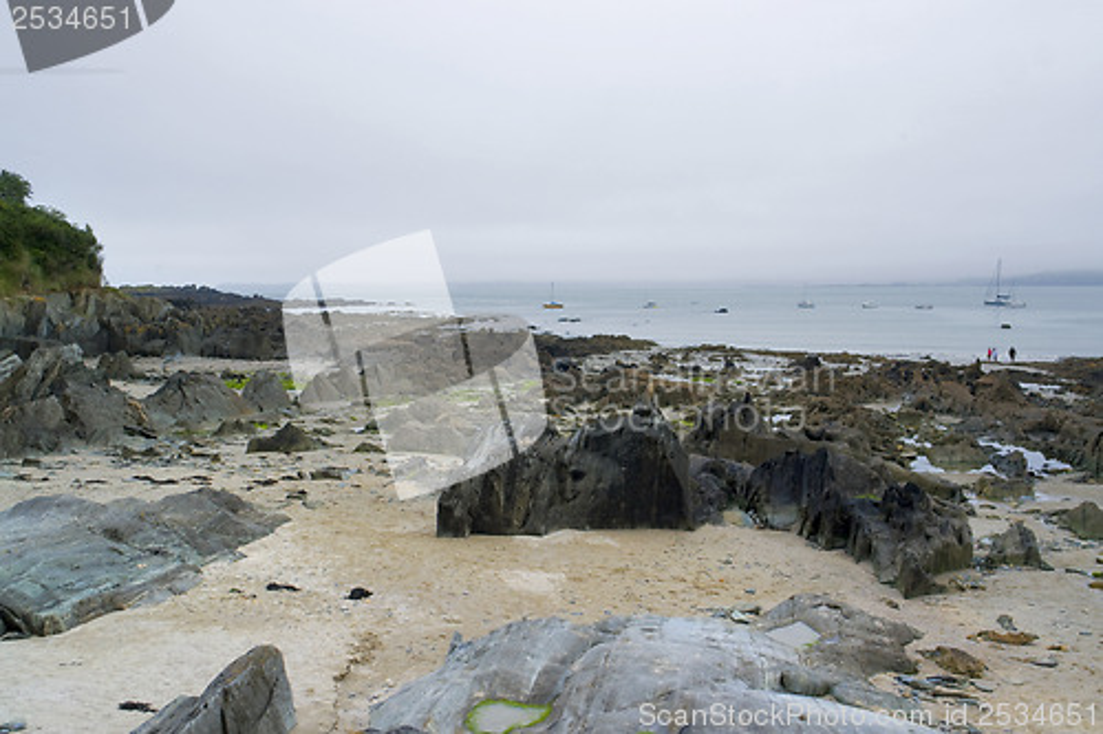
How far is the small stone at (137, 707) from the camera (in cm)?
627.0
